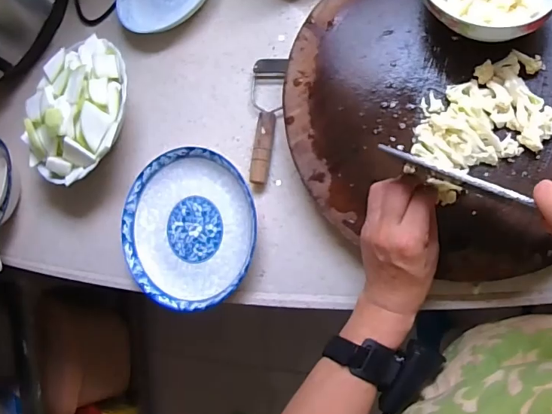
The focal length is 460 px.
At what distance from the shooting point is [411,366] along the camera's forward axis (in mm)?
400

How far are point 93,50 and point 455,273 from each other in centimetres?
51.6

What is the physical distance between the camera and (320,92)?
1.556 feet

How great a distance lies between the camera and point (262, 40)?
562 mm

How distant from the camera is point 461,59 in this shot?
42.5cm

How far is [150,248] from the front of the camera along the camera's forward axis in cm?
56.1

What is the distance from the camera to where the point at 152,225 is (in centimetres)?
56.5

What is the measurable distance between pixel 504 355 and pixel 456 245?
0.376 ft

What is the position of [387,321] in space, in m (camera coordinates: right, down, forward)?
(0.093, 0.101, 0.389)

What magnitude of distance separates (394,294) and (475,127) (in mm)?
175

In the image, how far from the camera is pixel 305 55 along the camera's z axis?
1.585ft

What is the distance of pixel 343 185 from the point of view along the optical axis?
1.499 ft

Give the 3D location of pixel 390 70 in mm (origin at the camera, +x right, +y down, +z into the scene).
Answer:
(115, -141, 450)

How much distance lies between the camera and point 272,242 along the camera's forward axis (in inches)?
20.62

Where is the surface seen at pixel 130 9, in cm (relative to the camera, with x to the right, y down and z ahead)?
(-23.8, -27.8, 63.3)

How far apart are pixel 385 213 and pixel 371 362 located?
131mm
